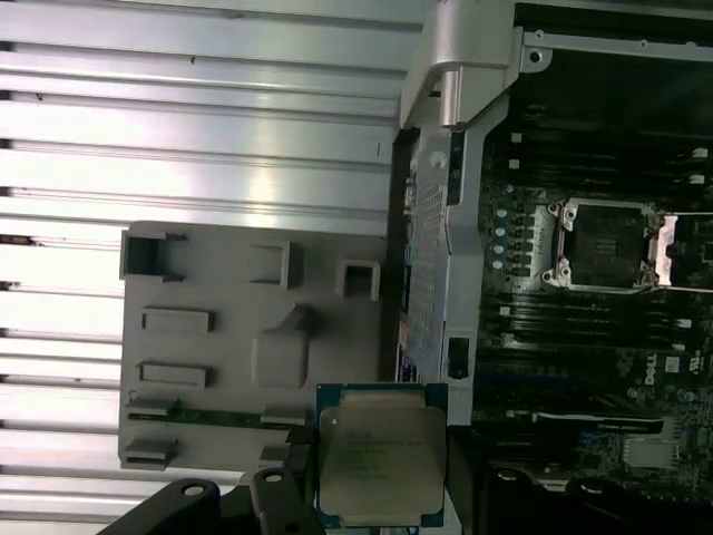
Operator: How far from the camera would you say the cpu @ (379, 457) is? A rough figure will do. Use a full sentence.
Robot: The scene depth at the cpu @ (379, 457) is 14 centimeters.
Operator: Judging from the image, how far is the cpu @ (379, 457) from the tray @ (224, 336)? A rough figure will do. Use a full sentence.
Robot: Between the cpu @ (379, 457) and the tray @ (224, 336), the distance is 26 centimeters.
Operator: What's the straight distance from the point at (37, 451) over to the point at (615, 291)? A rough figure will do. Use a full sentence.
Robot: The point at (37, 451) and the point at (615, 291) are 51 centimeters apart.
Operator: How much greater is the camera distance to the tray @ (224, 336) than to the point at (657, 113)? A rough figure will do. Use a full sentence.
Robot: Relative to the point at (657, 113), the tray @ (224, 336) is further back by 7 centimeters.
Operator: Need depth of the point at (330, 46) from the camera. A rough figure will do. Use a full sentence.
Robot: The z-distance from the camera to the point at (330, 46) is 37 centimeters.
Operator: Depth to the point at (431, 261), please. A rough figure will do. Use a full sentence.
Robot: Along the camera's viewing axis, the point at (431, 261) is 25 centimeters out.
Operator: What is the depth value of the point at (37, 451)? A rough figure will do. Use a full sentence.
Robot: Relative to the camera, the point at (37, 451) sits at a depth of 38 centimeters.
